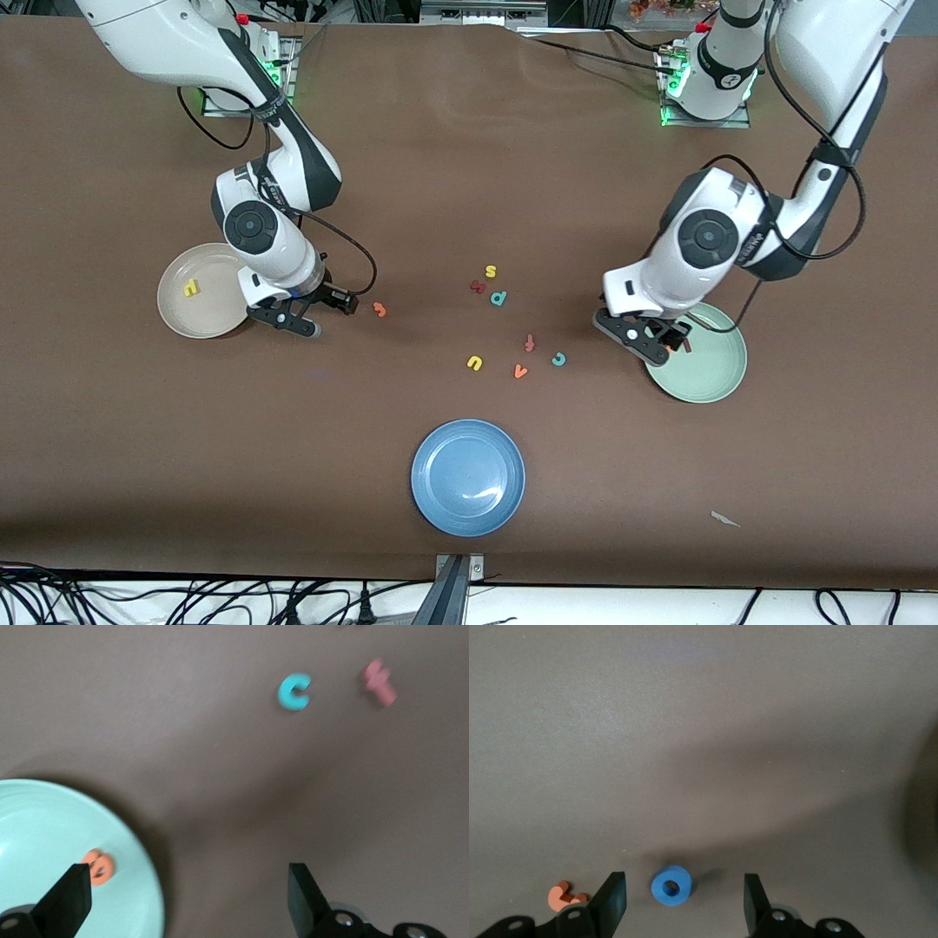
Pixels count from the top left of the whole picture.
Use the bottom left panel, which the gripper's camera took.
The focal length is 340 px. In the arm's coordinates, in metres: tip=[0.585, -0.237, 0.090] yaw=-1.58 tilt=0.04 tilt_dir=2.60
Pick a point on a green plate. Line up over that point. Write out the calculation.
Green plate: at (19, 836)
Spot straight below the gripper: (201, 808)
Gap right in the image ~ -0.141 m
Gap up in the image ~ -0.017 m
Image right, in the arm's axes = (cos(yaw), sin(yaw)) = (cos(-1.58), sin(-1.58)) = (-0.009, -1.000)
Image up, in the arm's axes = (-sin(yaw), cos(yaw)) = (1.000, -0.009)
Move = gap right * image right + gap up * image up = -0.141 * (-0.009, -1.000) + (-0.017) * (1.000, -0.009) = (-0.016, 0.141) m
New position = tip + move = (0.585, -0.237) + (-0.016, 0.141) = (0.569, -0.096) m
Length of the move = sqrt((-0.016)**2 + 0.141**2) = 0.142 m
Lined up to begin with (within 0.02 m)? 0.142 >= 0.02, so no
